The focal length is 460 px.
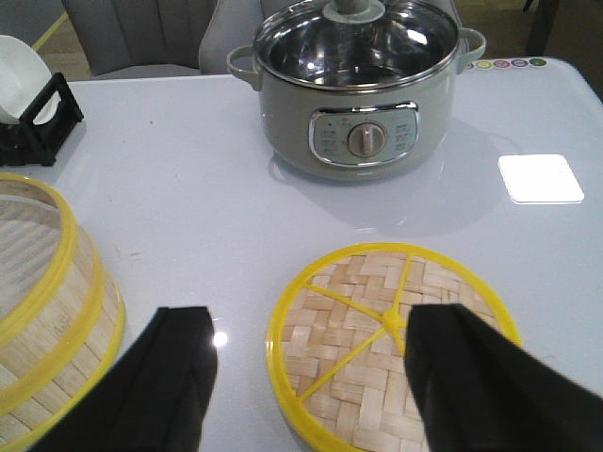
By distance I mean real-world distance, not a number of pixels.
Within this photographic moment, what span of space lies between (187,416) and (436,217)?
486 millimetres

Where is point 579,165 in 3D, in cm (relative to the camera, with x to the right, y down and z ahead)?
(35.0, -6.2, 58.2)

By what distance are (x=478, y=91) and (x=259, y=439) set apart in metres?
0.58

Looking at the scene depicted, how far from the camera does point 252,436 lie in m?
0.38

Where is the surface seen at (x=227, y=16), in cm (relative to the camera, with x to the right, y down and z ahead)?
(-12.9, -36.0, 84.7)

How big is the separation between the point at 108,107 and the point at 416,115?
0.51m

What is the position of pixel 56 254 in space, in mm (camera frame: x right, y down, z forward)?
(-186, 30, 359)

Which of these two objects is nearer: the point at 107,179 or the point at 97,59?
the point at 107,179

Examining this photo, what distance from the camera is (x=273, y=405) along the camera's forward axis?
15.79 inches

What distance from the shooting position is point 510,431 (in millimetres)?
75

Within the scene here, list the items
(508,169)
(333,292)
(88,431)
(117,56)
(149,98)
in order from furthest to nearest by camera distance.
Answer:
(117,56), (149,98), (508,169), (333,292), (88,431)

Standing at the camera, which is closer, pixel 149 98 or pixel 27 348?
pixel 27 348

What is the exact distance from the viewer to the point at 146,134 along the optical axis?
69.5cm

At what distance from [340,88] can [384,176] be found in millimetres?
157

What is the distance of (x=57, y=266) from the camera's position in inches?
14.06

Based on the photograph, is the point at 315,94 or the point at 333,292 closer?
the point at 333,292

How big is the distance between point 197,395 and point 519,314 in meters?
0.42

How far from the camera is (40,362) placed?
0.36 metres

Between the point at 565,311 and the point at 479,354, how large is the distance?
418mm

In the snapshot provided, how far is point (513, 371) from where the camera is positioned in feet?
0.27

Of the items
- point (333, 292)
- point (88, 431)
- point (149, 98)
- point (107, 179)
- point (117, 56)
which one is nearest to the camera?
point (88, 431)

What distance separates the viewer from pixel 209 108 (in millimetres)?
733

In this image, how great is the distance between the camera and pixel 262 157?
63.8 cm
